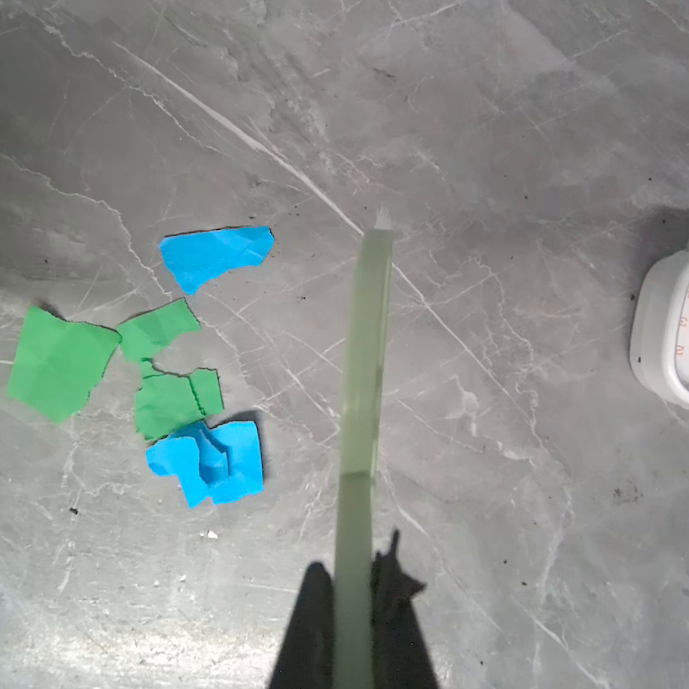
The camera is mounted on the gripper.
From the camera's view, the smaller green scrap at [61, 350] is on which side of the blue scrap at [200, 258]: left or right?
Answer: left
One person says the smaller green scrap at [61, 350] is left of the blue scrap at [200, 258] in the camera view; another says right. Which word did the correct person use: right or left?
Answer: left
